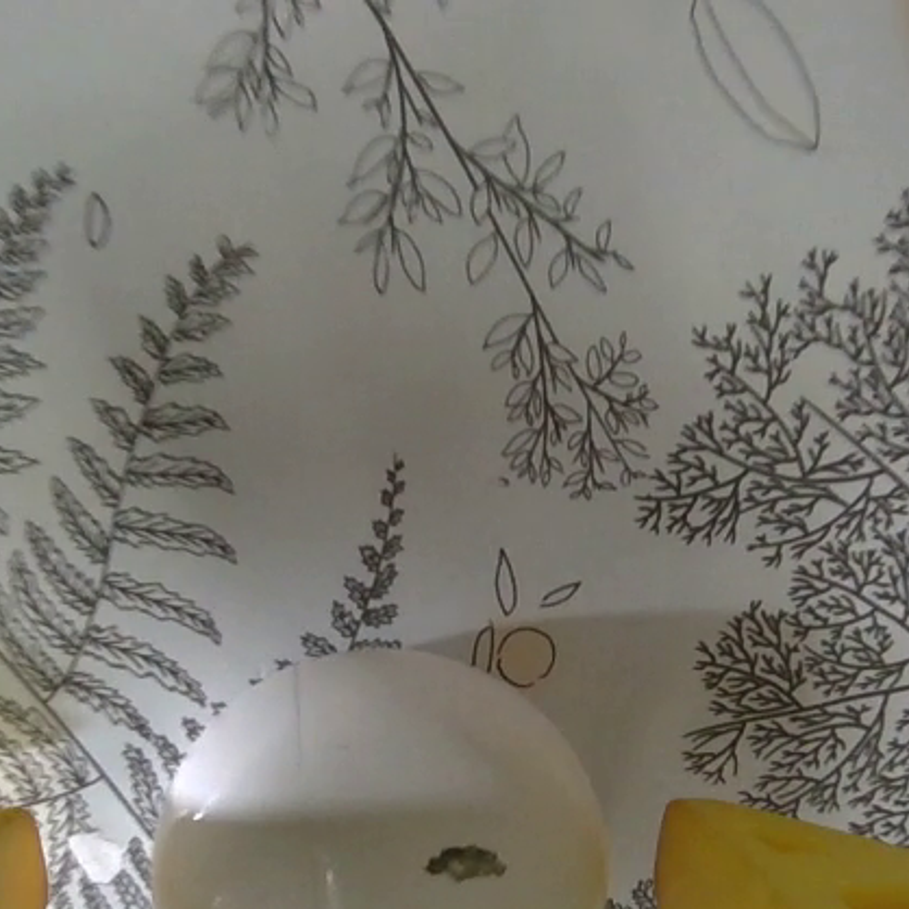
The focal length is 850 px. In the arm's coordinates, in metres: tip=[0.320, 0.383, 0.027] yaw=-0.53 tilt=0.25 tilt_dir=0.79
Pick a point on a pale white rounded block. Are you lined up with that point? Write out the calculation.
Pale white rounded block: pixel (381, 857)
Where the gripper would land: (352, 844)
Error right in the picture ≈ 0.003 m
Error up in the picture ≈ 0.005 m
Picture right, in the arm's axes = (cos(yaw), sin(yaw)) = (cos(-0.53), sin(-0.53)) = (0.863, -0.506)
Picture up, in the arm's axes = (-sin(yaw), cos(yaw)) = (0.506, 0.863)
Move = error right · picture right + error up · picture up = 0.003 · (0.863, -0.506) + 0.005 · (0.506, 0.863) = (0.005, 0.003) m
Goal = tip + move = (0.320, 0.383) + (0.005, 0.003) = (0.325, 0.386) m
Distance to move = √(0.005² + 0.003²) = 0.006 m
Lined up (within 0.02 m)? 0.006 < 0.02, so yes
